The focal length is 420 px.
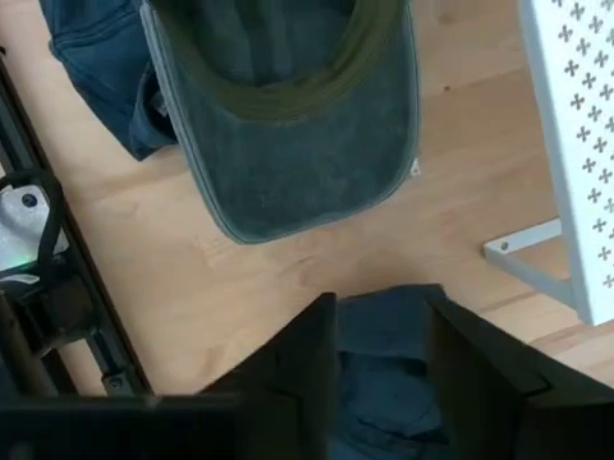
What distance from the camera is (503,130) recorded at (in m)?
0.326

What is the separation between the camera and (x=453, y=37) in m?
0.312

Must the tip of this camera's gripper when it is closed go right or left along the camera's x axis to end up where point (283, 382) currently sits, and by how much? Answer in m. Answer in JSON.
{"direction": "left", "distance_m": 0.022}

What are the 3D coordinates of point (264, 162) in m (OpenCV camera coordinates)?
(-0.026, -0.041, 0.256)

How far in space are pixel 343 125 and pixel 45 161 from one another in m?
0.217

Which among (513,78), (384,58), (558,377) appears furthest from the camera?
(513,78)

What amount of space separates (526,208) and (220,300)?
0.268 metres

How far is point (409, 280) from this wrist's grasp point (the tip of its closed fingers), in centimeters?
24.8

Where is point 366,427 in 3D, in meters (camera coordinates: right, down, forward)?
(0.048, 0.160, 0.329)

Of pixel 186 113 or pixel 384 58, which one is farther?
pixel 384 58

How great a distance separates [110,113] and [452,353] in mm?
284

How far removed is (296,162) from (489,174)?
17.0cm

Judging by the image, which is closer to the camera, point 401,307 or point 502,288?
point 401,307

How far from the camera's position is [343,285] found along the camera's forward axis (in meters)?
0.344

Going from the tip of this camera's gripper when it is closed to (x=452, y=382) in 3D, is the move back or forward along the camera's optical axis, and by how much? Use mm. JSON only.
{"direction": "back", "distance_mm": 26}

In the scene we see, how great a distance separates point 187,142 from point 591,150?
7.75 inches

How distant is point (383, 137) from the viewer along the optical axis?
0.904 feet

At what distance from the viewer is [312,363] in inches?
2.69

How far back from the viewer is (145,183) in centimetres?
32.2

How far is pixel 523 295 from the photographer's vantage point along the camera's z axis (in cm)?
35.1

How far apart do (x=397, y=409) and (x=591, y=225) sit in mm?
192

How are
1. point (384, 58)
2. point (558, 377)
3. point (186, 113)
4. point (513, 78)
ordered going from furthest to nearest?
point (513, 78), point (384, 58), point (186, 113), point (558, 377)

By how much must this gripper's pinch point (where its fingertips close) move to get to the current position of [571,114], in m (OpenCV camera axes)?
(0.110, -0.077, 0.083)

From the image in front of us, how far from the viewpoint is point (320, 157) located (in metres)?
0.276

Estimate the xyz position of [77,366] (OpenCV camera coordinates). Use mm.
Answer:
(-184, 110, 345)

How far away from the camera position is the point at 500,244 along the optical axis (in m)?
0.342
